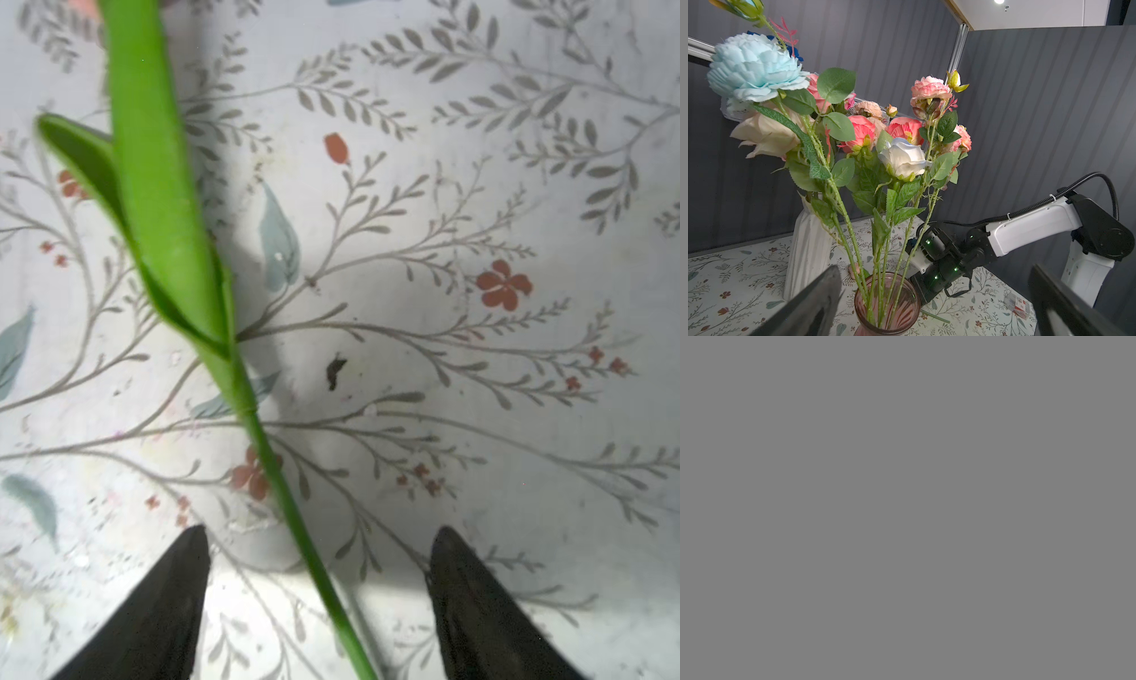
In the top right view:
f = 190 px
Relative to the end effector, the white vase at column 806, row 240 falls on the left.
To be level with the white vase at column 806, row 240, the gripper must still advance 24.0 centimetres.
